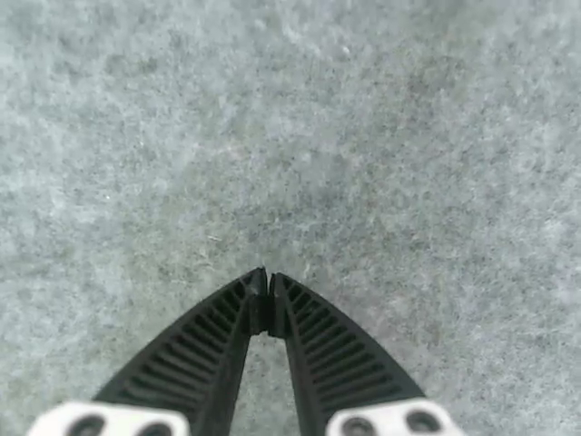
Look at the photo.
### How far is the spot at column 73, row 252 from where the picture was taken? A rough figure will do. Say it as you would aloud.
thirteen centimetres

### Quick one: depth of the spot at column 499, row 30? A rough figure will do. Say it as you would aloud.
fourteen centimetres

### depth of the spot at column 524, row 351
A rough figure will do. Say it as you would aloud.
fifteen centimetres

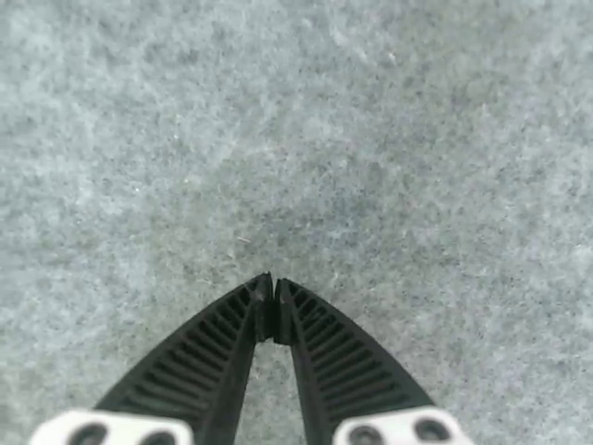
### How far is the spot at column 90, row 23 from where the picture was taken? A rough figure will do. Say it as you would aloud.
twelve centimetres

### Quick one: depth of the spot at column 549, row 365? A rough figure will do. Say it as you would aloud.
fifteen centimetres

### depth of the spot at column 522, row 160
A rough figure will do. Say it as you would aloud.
fifteen centimetres

